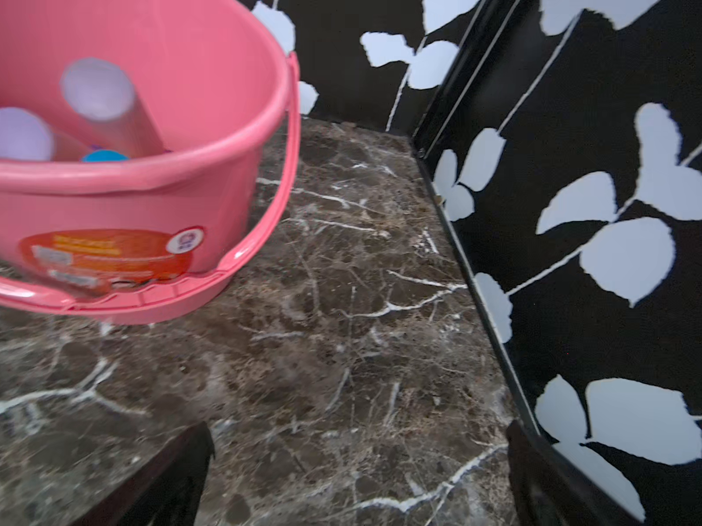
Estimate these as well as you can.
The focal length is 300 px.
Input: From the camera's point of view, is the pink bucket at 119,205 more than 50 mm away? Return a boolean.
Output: true
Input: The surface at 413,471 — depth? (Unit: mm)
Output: 257
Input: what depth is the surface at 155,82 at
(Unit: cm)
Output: 24.7
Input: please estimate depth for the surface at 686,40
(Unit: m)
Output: 0.260
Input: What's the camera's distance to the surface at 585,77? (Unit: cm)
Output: 33.5
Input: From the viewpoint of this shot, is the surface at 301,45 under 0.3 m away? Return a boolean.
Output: false
